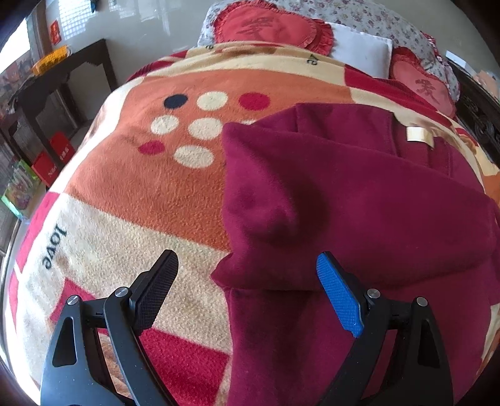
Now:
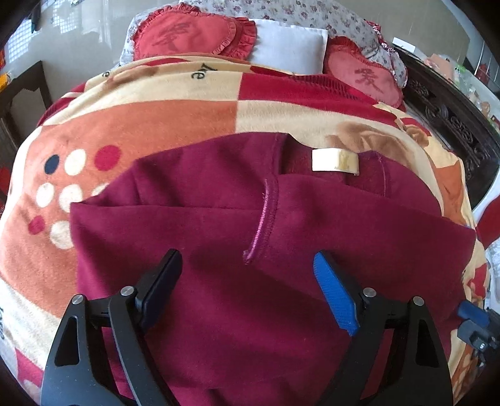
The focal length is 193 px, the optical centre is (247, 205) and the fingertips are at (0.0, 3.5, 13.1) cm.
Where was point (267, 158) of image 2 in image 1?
[384, 124]
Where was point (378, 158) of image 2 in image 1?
[444, 142]
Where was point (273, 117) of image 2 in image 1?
[376, 103]
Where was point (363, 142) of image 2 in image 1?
[433, 132]
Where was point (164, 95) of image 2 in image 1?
[290, 70]
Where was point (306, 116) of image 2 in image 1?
[395, 107]
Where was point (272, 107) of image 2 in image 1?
[374, 96]
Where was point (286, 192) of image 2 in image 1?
[397, 148]
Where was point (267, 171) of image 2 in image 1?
[385, 132]
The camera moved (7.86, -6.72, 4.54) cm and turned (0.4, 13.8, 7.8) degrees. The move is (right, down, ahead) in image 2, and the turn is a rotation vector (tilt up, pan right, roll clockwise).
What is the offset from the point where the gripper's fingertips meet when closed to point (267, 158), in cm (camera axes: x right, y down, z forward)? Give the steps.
Match in image 1: (384, 124)
Lens distortion: too large to triangulate
Estimated depth: about 14.0 cm
Right of the camera = (x - centre x) * depth / focal length = (267 - 247) * 14.0 / 193 = 1.5 cm
Down from the camera = (y - centre y) * depth / focal length = (158 - 205) * 14.0 / 193 = -3.4 cm
Offset = (right, down, depth) - fingertips = (1.5, -3.4, 14.0) - (0.0, 3.5, 13.1) = (1.5, -6.9, 0.9) cm
Between the fingers? no
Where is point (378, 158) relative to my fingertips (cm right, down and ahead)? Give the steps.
Match in image 1: (444, 142)
Lens distortion: too large to triangulate
Estimated depth: about 14.7 cm
Right of the camera: about 12.4 cm
Down from the camera: about -4.3 cm
Offset = (right, down, depth) - fingertips = (12.4, -4.3, 14.7) - (0.0, 3.5, 13.1) = (12.4, -7.8, 1.6) cm
Between the fingers? no
